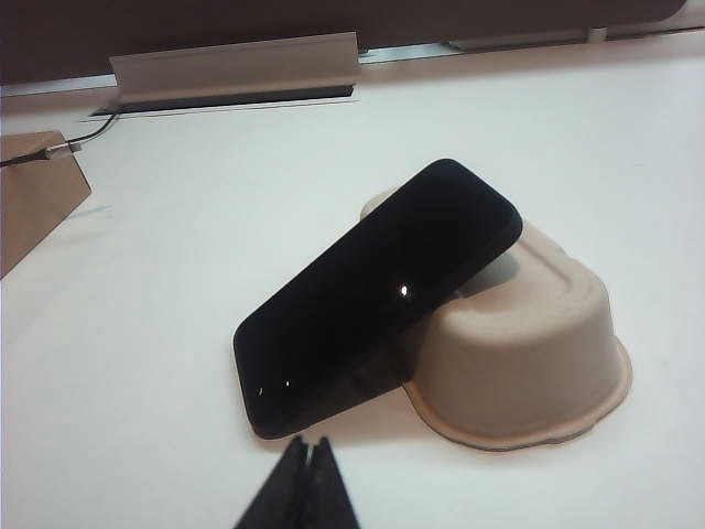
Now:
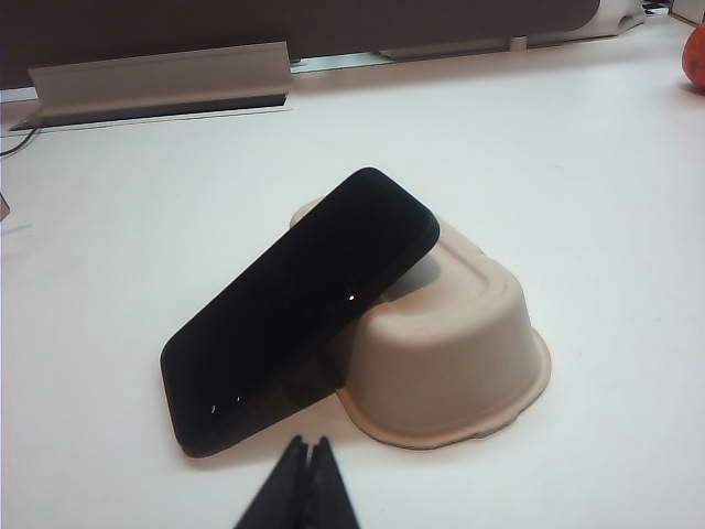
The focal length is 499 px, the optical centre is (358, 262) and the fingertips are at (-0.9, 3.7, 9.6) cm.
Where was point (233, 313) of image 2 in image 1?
[304, 302]
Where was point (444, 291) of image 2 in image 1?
[523, 290]
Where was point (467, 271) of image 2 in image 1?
[548, 271]
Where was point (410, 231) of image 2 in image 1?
[491, 225]
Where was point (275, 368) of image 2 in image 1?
[346, 358]
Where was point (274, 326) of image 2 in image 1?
[345, 317]
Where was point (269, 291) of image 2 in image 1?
[339, 282]
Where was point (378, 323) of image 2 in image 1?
[452, 319]
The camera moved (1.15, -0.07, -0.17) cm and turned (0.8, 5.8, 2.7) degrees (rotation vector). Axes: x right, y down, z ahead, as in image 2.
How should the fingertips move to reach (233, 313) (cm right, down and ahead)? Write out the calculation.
Match in image 1: (304, 302)
Lens distortion: small
With the camera's turn undone = (304, 302) rotated by (-0.8, -5.8, -2.7) degrees = (254, 313)
Shift in x = 254 - 233 = 21 px
Pixels from centre = 254 - 358 = -104 px
Depth = (focal length × move right - pixels from centre × move ahead) / shift = (499 × 1.15 - (-104) × (-0.17)) / 21 = (573.85 - 17.68) / 21 = 556.17 / 21 = 26.5 cm
Right of the camera = (x - centre x) × depth / focal length = (233 - 358) × 26.5 / 499 = -6.6 cm
Down from the camera = (y - centre y) × depth / focal length = (313 - 262) × 26.5 / 499 = 2.7 cm
Offset = (right, down, depth) - fingertips = (-6.6, 2.7, 26.5) - (-0.9, 3.7, 9.6) = (-5.7, -1.0, 16.9) cm
Between the fingers? no
